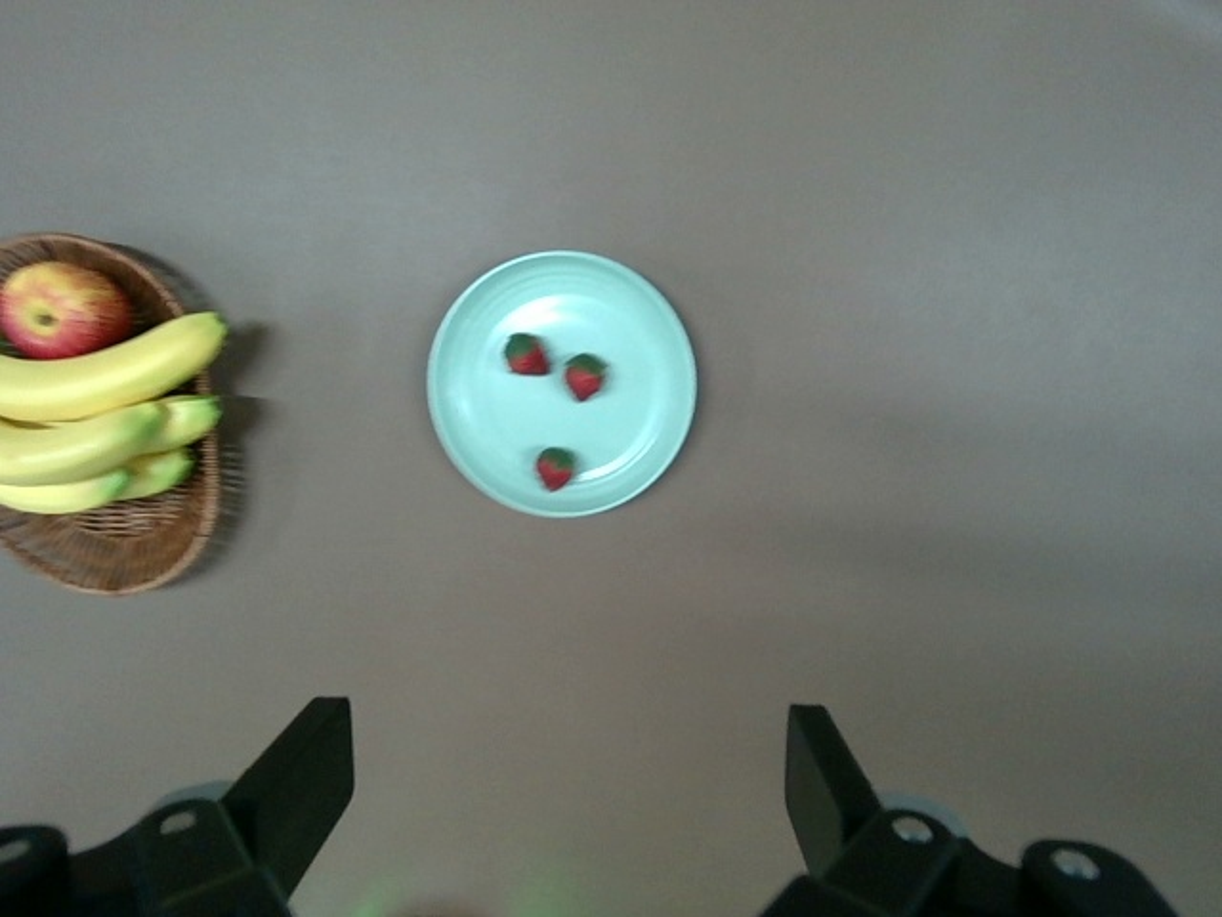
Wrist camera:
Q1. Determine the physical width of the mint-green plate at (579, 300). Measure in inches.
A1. About 7.9 inches.

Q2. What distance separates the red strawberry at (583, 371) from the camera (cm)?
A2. About 55.1 centimetres.

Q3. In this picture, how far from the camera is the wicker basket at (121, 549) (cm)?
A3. About 60.2 centimetres.

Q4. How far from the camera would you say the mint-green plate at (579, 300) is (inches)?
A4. About 22.0 inches.

